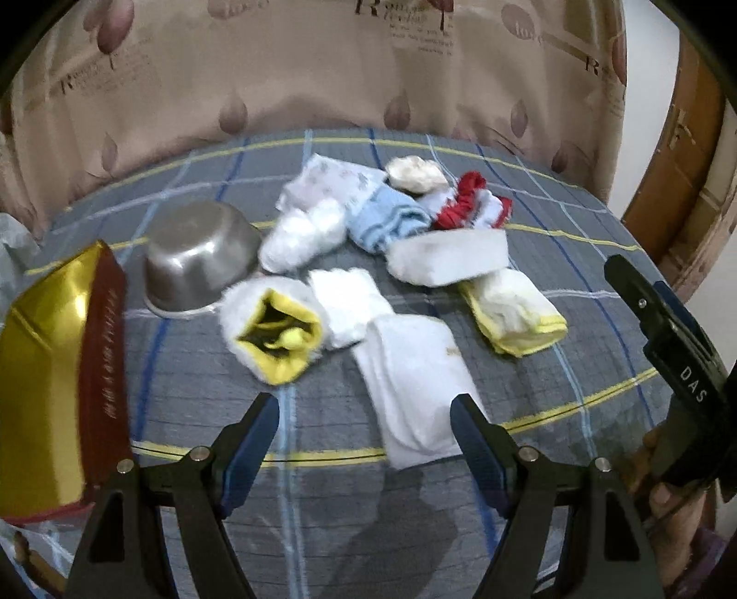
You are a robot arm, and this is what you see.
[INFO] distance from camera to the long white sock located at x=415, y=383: 13.4cm
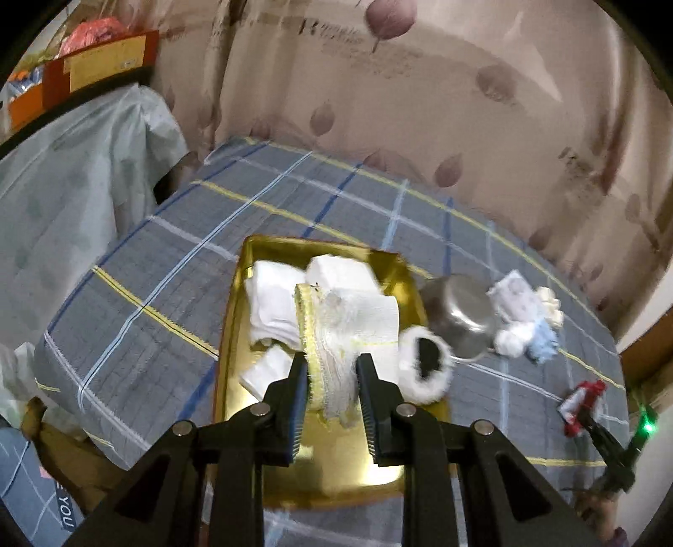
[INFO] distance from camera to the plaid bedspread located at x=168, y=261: 25.5cm
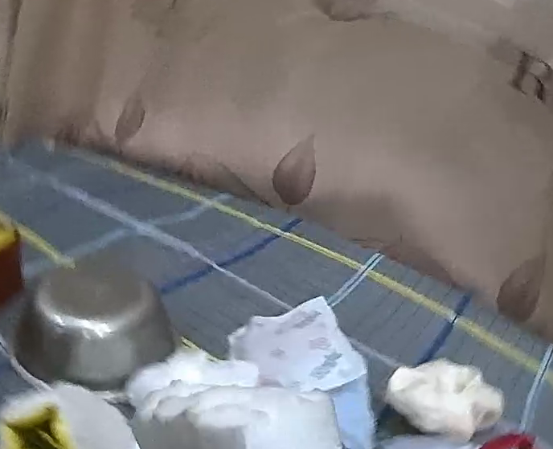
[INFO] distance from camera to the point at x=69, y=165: 67.5cm
